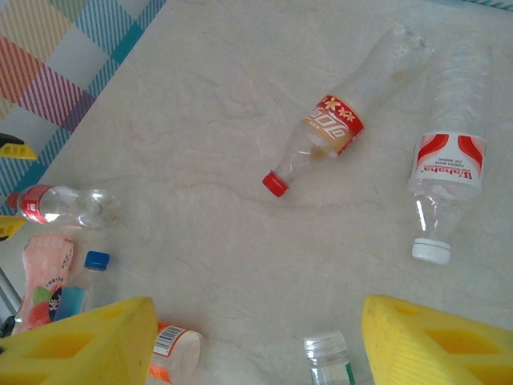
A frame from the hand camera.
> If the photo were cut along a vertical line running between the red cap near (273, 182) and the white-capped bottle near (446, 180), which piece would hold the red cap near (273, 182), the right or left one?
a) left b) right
a) left
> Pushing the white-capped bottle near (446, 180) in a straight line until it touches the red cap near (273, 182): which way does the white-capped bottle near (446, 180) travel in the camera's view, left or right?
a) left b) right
a) left
